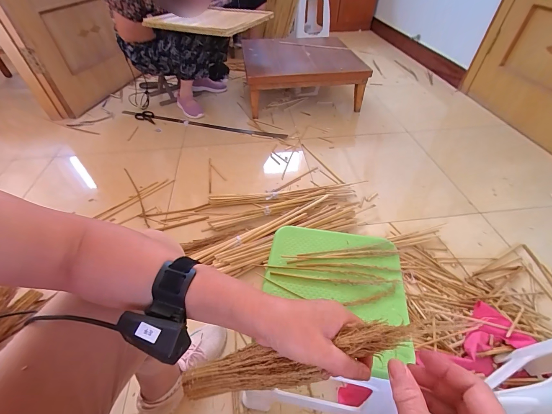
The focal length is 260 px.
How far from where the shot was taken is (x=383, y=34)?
7.447 feet

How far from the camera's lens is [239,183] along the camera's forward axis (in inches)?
44.17

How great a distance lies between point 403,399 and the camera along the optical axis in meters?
0.18

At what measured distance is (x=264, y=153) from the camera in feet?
4.19

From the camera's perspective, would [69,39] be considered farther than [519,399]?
Yes

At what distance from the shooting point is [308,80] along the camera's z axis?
133.8 centimetres

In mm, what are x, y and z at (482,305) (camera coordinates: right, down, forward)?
(550, 262, 693)

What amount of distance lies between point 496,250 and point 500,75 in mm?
1142

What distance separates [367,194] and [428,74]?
4.470ft

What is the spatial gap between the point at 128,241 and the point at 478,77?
1.99m

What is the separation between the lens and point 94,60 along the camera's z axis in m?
1.47

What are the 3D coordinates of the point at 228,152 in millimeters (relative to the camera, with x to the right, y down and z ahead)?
(-234, -268, 1287)

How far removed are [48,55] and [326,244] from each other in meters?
1.73

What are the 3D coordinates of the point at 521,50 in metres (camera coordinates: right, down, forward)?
(1.227, -0.786, 1.294)

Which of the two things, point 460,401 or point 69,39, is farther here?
point 69,39

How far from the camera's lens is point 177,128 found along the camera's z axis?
147.1 cm

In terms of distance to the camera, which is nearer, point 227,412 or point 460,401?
point 460,401

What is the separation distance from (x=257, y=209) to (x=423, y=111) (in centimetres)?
119.3

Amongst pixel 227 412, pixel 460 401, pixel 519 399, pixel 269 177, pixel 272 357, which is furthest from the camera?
pixel 269 177

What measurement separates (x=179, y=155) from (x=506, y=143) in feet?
5.29

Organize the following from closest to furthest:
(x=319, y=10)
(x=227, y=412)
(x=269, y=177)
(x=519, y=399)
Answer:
(x=519, y=399)
(x=227, y=412)
(x=269, y=177)
(x=319, y=10)

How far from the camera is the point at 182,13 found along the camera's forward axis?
1.30m

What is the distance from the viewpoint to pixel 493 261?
0.82 metres
